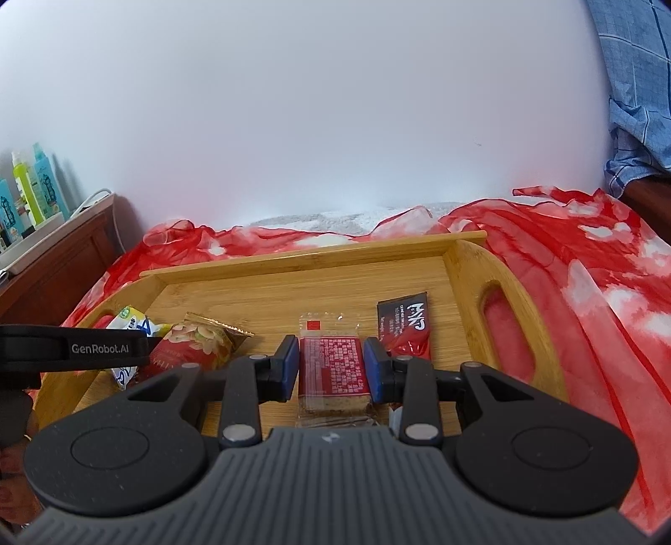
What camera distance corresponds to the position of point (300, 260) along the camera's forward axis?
291 millimetres

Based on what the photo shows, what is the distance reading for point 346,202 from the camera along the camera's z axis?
0.51 m

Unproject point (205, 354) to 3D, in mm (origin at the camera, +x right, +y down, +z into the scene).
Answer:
(-80, 51, 177)

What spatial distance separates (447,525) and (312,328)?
12.2 cm

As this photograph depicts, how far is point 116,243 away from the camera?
554mm

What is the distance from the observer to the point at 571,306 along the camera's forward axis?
18.0 cm

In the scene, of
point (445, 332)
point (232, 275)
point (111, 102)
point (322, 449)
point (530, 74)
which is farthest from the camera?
point (111, 102)

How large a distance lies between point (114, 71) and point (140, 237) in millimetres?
374

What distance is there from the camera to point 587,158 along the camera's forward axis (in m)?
0.39

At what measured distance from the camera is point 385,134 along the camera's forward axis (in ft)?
1.46

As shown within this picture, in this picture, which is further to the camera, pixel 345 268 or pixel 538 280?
pixel 345 268

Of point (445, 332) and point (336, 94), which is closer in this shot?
point (445, 332)

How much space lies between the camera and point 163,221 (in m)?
0.57

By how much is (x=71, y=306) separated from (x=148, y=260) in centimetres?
17.6

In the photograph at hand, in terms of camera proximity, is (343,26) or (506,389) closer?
(506,389)

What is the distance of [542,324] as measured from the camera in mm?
135

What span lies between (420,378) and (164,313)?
10.91 inches

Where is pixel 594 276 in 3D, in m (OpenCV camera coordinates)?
(0.230, 0.004, 0.207)

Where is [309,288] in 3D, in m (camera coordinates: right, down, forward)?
(-0.022, 0.014, 0.266)

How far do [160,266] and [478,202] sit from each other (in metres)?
0.47

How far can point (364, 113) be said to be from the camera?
16.94 inches

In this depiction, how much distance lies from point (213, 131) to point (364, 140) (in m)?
0.26

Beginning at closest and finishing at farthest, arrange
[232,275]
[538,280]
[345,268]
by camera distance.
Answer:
[538,280] → [345,268] → [232,275]
